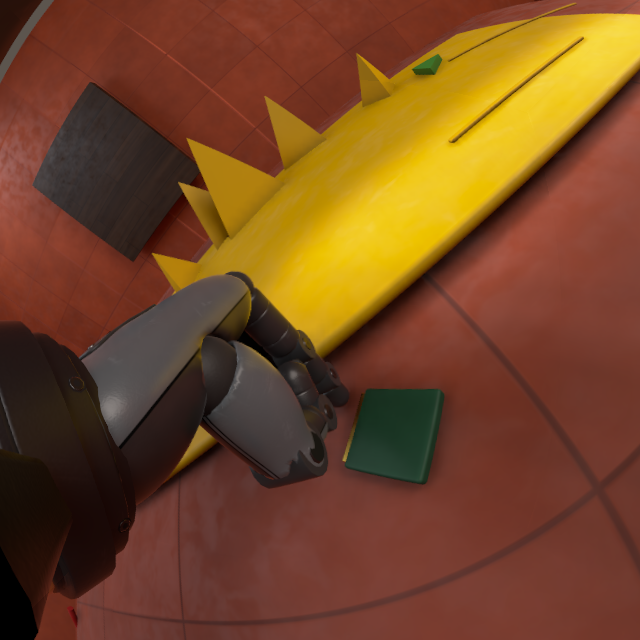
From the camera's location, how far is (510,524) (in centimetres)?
8.5

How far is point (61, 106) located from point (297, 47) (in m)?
1.201

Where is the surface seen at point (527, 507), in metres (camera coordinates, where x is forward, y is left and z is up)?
(0.084, -0.080, -0.073)

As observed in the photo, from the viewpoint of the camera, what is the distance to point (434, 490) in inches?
4.56

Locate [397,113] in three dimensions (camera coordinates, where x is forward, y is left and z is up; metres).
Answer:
(0.354, -0.109, 0.289)

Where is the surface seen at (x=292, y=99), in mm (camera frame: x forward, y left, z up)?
(1180, 129, 1034)

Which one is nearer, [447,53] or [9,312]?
[447,53]

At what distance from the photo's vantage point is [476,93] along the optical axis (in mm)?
240

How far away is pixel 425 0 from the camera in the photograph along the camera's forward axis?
2.954ft

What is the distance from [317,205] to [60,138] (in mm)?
1519

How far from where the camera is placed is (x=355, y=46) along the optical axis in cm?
105.5

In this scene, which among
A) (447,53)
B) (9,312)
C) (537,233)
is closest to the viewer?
(537,233)

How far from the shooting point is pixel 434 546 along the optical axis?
0.326 ft

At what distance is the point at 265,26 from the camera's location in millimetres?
927

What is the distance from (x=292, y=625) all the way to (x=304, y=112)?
5.283 feet

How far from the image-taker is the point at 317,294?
0.235m

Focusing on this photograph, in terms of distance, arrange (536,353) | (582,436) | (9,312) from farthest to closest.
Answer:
(9,312) → (536,353) → (582,436)

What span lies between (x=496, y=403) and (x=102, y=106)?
5.366 feet

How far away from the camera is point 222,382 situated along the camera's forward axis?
81mm

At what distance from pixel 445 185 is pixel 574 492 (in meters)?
0.204

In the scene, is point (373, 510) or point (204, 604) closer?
point (373, 510)

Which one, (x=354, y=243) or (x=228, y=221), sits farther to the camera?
(x=228, y=221)

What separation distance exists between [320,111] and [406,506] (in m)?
1.561
